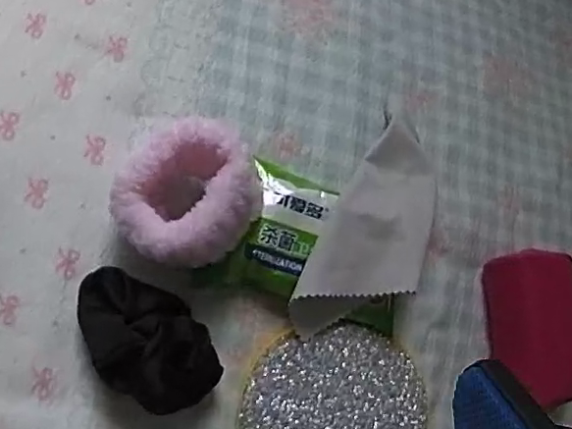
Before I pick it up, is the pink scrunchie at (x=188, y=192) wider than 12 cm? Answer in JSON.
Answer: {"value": false}
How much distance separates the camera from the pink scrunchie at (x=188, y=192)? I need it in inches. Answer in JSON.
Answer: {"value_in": 11.0}
